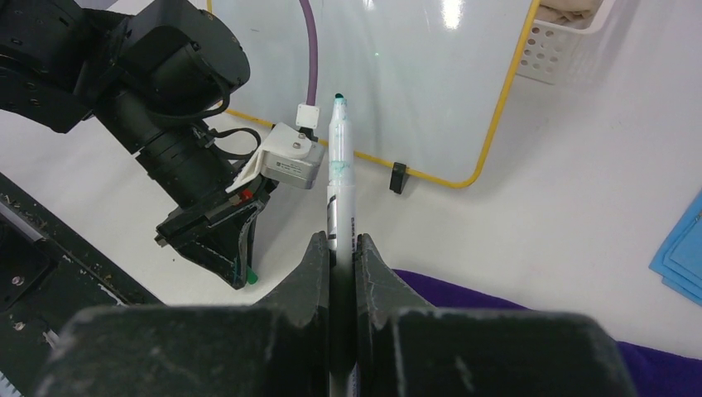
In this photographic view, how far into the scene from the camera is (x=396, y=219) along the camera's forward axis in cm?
38.5

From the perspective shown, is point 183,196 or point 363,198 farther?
point 363,198

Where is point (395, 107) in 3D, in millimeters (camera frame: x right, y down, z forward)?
(46, -91, 356)

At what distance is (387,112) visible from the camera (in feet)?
1.19

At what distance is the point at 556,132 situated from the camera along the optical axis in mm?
409

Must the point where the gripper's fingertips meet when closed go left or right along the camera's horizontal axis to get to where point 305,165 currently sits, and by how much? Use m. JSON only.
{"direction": "left", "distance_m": 0.031}

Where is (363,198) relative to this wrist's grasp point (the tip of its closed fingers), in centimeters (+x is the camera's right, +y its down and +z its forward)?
(1.8, -1.8, 25.2)

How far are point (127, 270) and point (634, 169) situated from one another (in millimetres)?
564

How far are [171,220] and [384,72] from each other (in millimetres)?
234

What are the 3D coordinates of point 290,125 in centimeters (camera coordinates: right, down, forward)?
(-6.9, -8.9, 42.5)

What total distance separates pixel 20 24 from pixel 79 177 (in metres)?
0.33

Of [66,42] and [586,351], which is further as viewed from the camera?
[66,42]

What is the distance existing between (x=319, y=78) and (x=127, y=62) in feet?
0.65

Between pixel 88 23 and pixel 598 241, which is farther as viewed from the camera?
pixel 598 241

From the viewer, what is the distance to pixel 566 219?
0.36 metres

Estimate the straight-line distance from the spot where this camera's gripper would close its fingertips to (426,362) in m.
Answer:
0.12

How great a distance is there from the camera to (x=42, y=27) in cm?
21.5

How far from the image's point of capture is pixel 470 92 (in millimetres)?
317

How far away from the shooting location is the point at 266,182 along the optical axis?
0.967ft

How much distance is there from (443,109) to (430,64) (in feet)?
0.14

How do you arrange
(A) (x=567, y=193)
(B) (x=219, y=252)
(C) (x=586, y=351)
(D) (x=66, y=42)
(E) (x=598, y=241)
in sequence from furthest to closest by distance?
1. (A) (x=567, y=193)
2. (E) (x=598, y=241)
3. (B) (x=219, y=252)
4. (D) (x=66, y=42)
5. (C) (x=586, y=351)

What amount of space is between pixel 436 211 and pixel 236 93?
0.933 feet

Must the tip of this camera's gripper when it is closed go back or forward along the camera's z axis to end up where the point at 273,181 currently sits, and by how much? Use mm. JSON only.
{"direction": "forward", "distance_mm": 159}

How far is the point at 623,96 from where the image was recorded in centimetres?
42.0

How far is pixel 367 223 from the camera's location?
38.7cm

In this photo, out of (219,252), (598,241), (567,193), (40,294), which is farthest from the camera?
(40,294)

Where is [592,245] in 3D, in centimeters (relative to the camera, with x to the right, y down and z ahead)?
(23.6, 4.4, 34.5)
